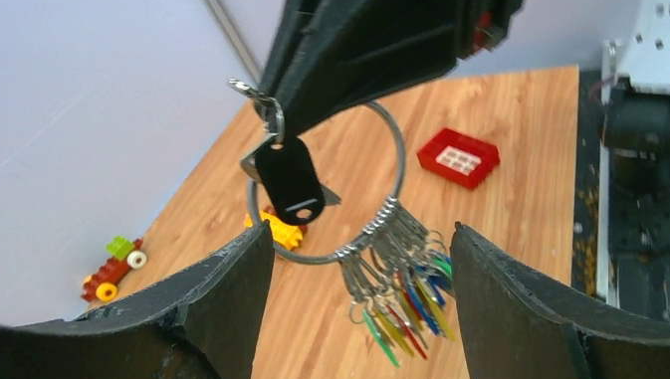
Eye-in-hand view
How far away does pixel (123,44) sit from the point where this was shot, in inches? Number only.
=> 30.5
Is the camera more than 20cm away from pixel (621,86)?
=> yes
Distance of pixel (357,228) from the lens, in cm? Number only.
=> 61.3
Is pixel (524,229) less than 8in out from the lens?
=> no
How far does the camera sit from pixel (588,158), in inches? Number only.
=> 21.1
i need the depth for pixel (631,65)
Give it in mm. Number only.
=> 386
